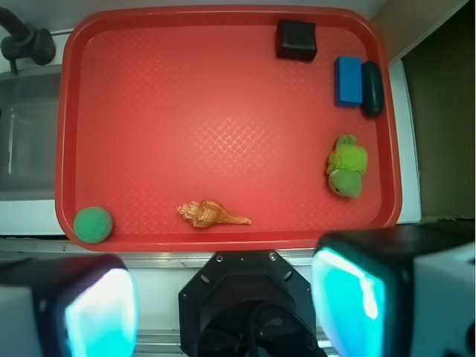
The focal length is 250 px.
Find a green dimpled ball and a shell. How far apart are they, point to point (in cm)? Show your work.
Green dimpled ball: pixel (93, 221), depth ~ 25.6 cm
Shell: pixel (205, 213), depth ~ 26.3 cm
Offset in the image plane ~ 12.0 cm
Depth offset = 26.3 - 25.6 = 0.7 cm
Distance = sqrt(offset in the image plane**2 + depth offset**2) = sqrt(12.0**2 + 0.7**2) = 12.0 cm
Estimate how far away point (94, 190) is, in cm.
29.1
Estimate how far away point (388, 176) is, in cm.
29.4
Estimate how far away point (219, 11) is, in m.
0.298
